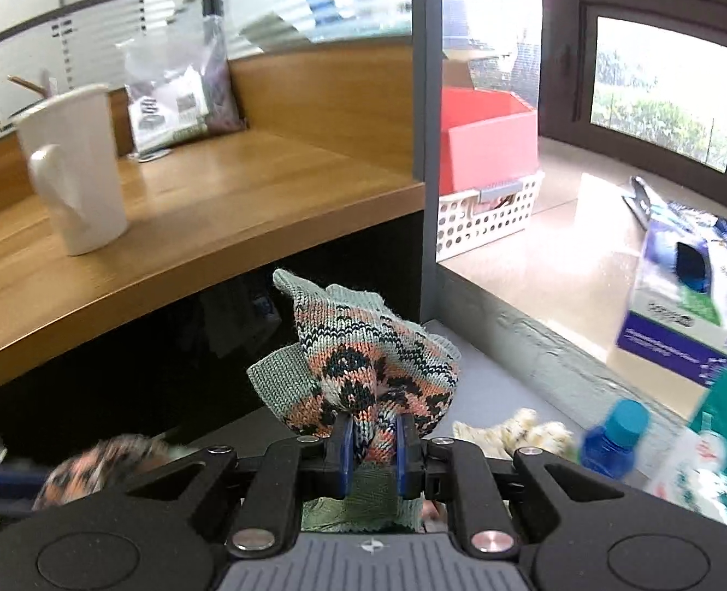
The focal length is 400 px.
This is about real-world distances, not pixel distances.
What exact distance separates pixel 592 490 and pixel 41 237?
1.649 ft

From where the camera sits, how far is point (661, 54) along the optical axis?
72.6 cm

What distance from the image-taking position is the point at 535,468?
75 millimetres

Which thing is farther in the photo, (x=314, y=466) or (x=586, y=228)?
(x=586, y=228)

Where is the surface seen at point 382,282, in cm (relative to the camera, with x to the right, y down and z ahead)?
(2.0, -1.5, 44.8)

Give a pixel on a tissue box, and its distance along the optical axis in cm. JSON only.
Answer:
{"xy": [683, 308], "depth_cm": 26.1}

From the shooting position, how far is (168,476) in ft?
0.240

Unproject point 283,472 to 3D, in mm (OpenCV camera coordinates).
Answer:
(-17, 36, 77)

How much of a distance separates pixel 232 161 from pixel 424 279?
27.4cm

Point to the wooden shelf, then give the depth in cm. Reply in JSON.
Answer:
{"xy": [213, 221], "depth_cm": 30.5}

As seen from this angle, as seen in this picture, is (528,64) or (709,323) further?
(528,64)

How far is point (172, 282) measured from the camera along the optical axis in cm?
25.1

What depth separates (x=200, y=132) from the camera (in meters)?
0.609

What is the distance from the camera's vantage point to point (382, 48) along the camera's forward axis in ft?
1.048

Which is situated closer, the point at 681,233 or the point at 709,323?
the point at 709,323

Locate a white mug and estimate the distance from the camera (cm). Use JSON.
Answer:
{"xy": [77, 177], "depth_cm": 24.6}

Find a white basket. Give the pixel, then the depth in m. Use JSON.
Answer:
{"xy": [486, 210], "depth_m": 0.446}

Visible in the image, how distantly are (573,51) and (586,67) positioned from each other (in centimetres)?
6.3

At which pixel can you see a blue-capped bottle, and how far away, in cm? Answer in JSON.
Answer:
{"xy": [607, 439], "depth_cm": 20.9}

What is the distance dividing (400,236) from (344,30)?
0.743ft

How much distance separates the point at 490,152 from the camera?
41.2cm

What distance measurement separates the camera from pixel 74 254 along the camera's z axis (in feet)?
0.927
